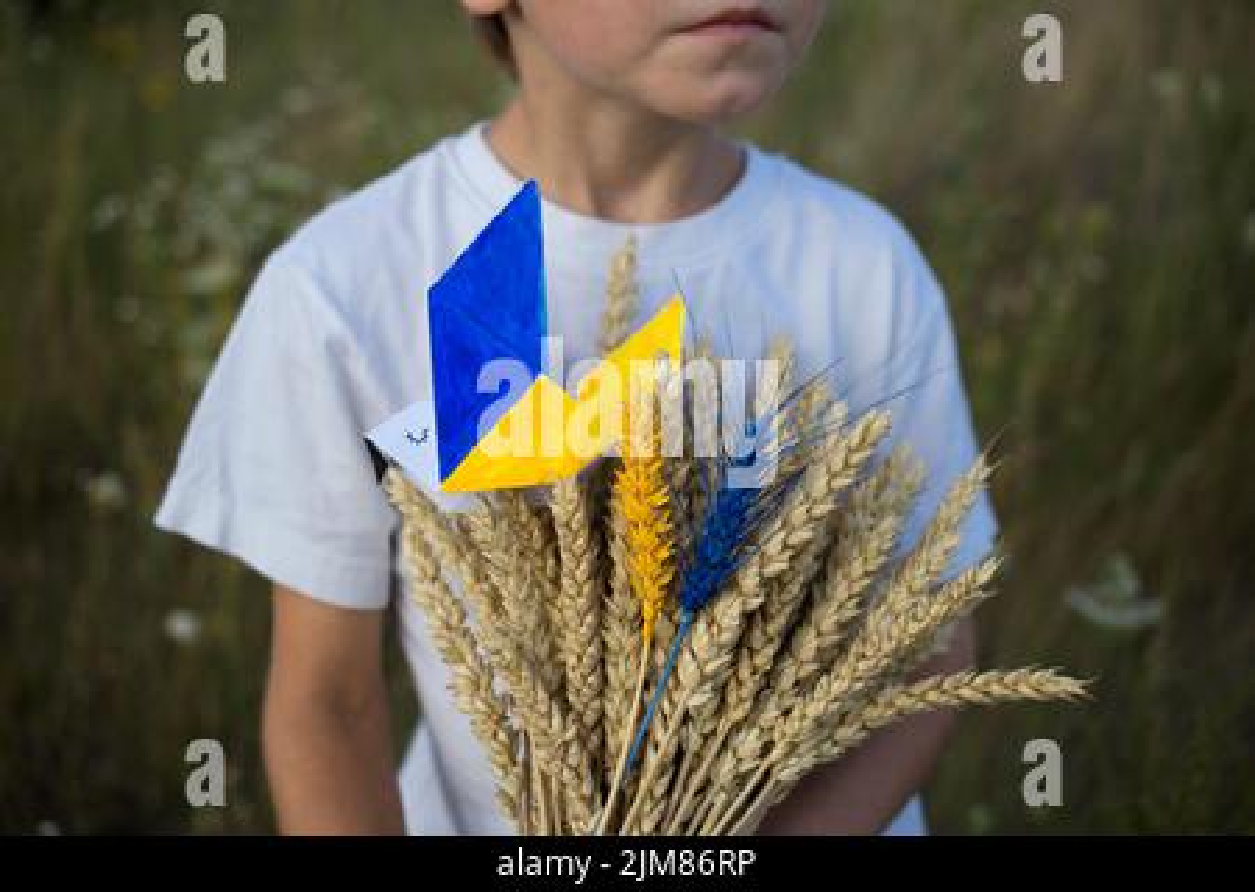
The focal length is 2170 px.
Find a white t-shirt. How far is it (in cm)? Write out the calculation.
Position in the image: (375, 366)
Edges: (174, 483), (927, 266)
Apparent span = √((927 − 174)² + (483 − 266)²) = 784 px
Actual span ≈ 34.3 cm
Depth = focal length × actual span ÷ apparent span = 2170 × 34.3 ÷ 784 = 94.9 cm
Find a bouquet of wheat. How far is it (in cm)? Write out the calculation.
Position in the image: (698, 617)
Edges: (447, 662), (994, 567)
Apparent span = √((994 − 447)² + (662 − 567)²) = 555 px
Actual span ≈ 18.8 cm
Depth = focal length × actual span ÷ apparent span = 2170 × 18.8 ÷ 555 = 73.5 cm
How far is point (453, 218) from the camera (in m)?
0.957
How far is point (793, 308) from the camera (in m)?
0.973
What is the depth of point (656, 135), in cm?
94.1
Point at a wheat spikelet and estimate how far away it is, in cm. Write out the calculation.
Position in the image: (782, 592)
Edges: (673, 820), (871, 413)
Apparent span = √((871 − 673)² + (820 − 413)²) = 453 px
Actual span ≈ 15.3 cm
Depth = focal length × actual span ÷ apparent span = 2170 × 15.3 ÷ 453 = 73.3 cm
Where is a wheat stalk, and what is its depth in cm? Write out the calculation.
Position in the image: (458, 645)
Edges: (391, 472), (517, 812)
Apparent span = √((517 − 391)² + (812 − 472)²) = 363 px
Actual span ≈ 12.3 cm
Depth = focal length × actual span ÷ apparent span = 2170 × 12.3 ÷ 363 = 73.5 cm
